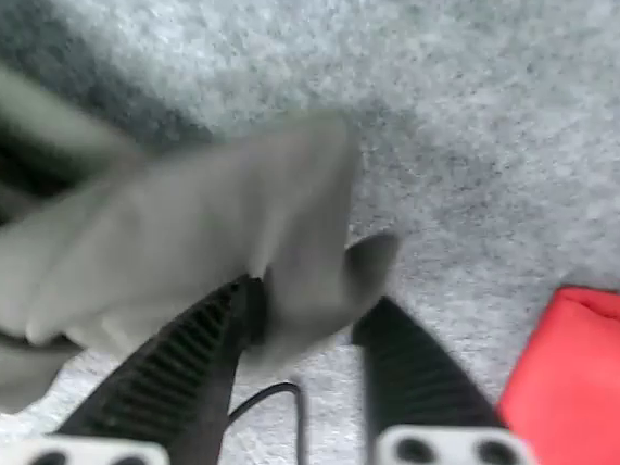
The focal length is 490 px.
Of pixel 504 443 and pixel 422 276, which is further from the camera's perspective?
pixel 422 276

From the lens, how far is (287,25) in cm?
11.9

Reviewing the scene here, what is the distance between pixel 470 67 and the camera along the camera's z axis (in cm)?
11.9

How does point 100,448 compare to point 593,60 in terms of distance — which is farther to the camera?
point 593,60

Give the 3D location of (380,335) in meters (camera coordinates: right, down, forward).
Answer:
(0.015, 0.022, 0.108)

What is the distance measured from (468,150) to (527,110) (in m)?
0.017

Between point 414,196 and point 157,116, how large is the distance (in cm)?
7.7

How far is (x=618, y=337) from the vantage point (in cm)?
16.1

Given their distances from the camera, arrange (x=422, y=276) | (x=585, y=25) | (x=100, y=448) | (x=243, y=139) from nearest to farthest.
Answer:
1. (x=100, y=448)
2. (x=585, y=25)
3. (x=243, y=139)
4. (x=422, y=276)

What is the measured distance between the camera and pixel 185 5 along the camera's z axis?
120 mm

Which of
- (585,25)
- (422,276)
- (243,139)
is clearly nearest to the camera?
(585,25)

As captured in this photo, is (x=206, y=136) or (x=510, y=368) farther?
(x=510, y=368)

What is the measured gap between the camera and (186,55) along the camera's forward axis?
0.420 feet

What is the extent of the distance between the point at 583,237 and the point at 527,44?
0.058m

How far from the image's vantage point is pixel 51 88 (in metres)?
0.141

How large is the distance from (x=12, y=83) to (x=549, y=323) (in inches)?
7.14

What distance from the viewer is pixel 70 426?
0.081 metres

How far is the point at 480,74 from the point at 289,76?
47 millimetres

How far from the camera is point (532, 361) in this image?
0.175 m

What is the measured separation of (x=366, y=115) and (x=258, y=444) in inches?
7.08

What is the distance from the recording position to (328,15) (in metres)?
0.117

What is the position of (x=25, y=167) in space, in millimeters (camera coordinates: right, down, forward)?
(-88, -20, 150)

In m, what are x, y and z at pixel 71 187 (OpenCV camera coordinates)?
(-0.075, -0.014, 0.152)
